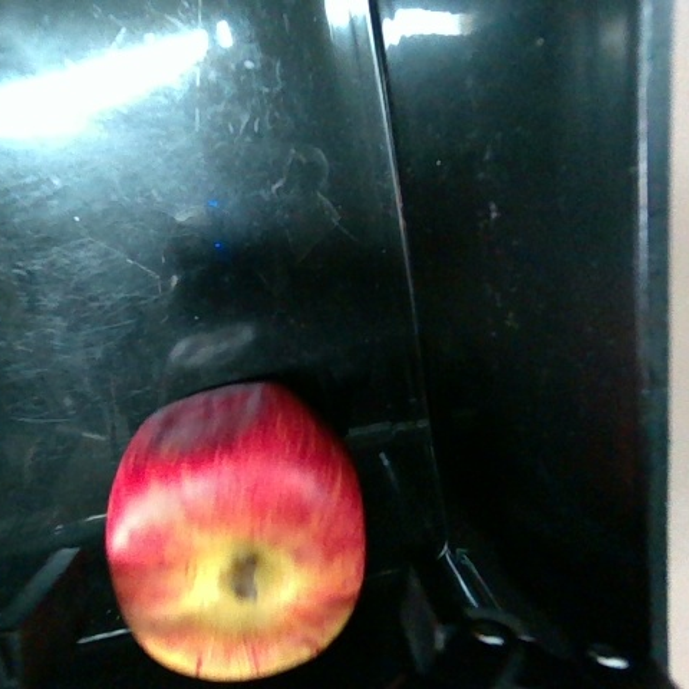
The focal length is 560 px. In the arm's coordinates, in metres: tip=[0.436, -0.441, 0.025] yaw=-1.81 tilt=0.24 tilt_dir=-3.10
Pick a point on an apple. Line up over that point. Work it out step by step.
Apple: pixel (237, 541)
Going straight down, the gripper lands at: (246, 561)
Offset right in the picture: about -0.001 m
Offset up in the picture: about 0.031 m
Picture right, in the arm's axes = (cos(yaw), sin(yaw)) = (cos(-1.81), sin(-1.81)) = (-0.237, -0.972)
Picture up, in the arm's axes = (-sin(yaw), cos(yaw)) = (0.972, -0.237)
Move = offset right * picture right + offset up * picture up = -0.001 * (-0.237, -0.972) + 0.031 * (0.972, -0.237) = (0.030, -0.006) m
Goal = tip + move = (0.436, -0.441) + (0.030, -0.006) = (0.466, -0.447) m
Distance to move = sqrt(0.030^2 + (-0.006)^2) = 0.031 m
Lined up before the move (within 0.02 m)? 0.031 >= 0.02, so no
